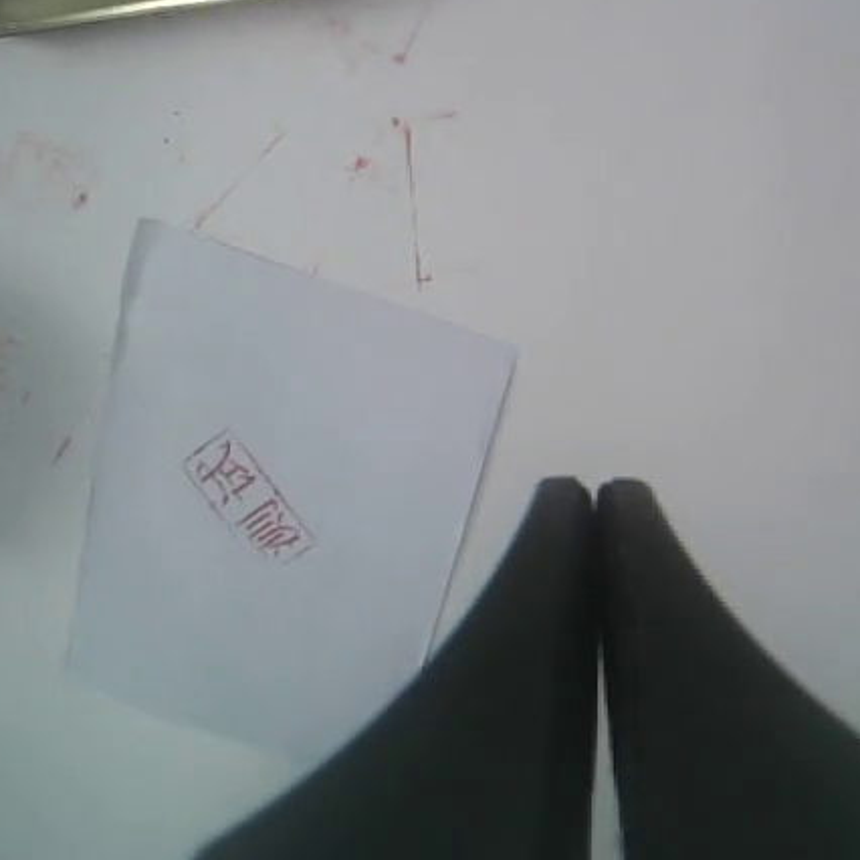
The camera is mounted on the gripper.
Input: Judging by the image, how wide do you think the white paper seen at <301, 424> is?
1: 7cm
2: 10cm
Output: 2
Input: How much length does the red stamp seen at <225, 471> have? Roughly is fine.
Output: 4cm
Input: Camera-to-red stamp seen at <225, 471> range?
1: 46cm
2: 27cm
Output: 2
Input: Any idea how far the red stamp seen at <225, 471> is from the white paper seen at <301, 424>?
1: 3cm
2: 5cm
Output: 1
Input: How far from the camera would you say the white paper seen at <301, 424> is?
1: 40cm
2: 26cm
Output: 2
